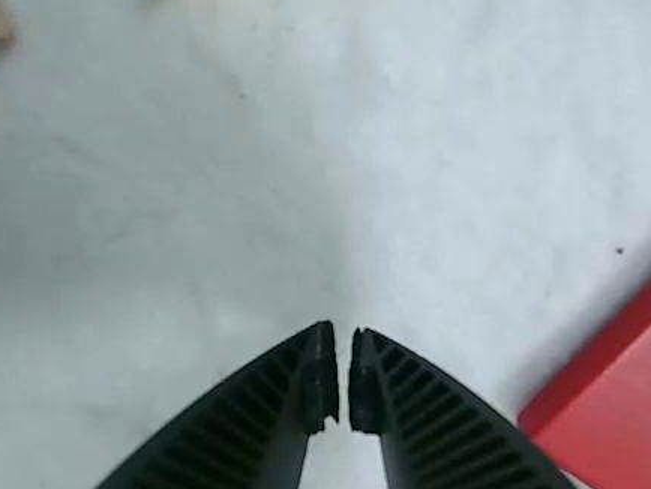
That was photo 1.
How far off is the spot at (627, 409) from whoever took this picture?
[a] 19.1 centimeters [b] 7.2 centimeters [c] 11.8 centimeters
[c]
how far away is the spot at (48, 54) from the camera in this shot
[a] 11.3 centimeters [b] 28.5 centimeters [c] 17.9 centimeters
[a]
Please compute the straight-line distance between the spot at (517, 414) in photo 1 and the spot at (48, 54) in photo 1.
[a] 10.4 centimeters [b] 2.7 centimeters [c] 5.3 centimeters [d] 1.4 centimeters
[a]
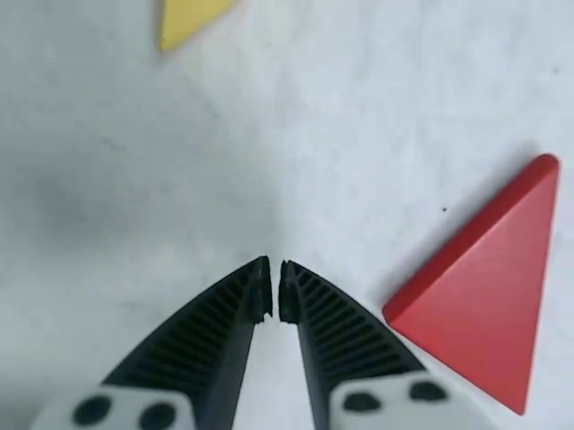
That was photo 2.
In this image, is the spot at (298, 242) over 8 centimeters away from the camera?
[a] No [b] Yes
[b]
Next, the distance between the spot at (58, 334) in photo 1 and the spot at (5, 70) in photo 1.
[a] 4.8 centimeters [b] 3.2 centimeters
[a]
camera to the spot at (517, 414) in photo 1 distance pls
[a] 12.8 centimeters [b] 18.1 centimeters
[a]
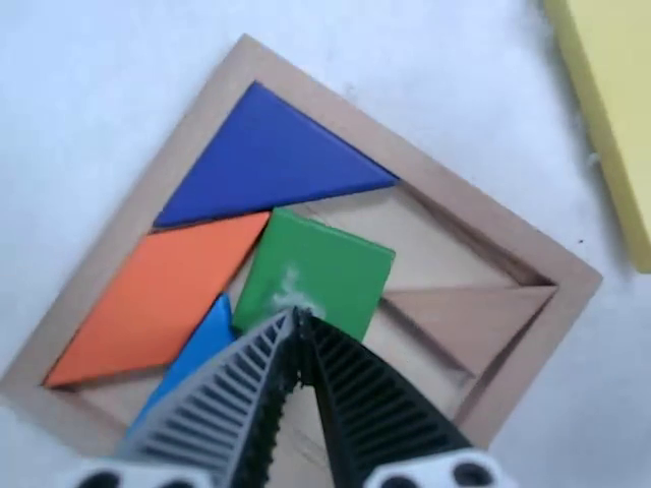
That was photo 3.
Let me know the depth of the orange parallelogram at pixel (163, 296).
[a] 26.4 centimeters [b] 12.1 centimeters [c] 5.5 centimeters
[b]
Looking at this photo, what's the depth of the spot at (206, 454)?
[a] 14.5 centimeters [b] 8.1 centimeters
[b]
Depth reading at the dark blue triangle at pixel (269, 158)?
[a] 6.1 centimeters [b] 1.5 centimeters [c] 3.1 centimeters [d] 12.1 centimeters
[d]
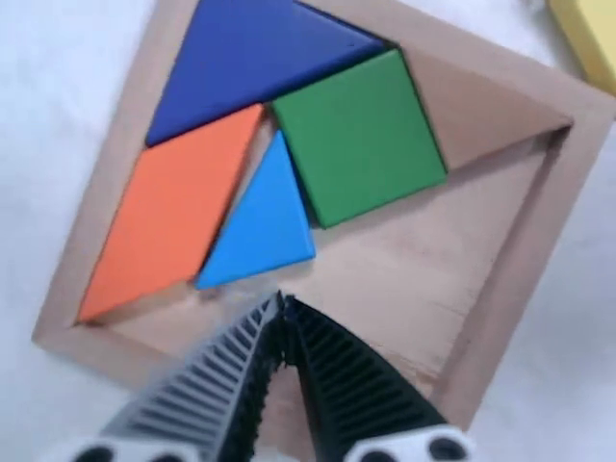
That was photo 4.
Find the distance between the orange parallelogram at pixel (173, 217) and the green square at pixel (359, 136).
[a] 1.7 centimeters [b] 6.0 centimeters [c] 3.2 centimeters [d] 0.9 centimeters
[b]
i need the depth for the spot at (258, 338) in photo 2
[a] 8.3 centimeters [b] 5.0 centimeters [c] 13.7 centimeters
[c]
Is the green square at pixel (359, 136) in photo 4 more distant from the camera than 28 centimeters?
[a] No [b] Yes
[a]
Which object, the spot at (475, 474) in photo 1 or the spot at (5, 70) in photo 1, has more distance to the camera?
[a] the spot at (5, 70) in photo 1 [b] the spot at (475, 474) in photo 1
[a]
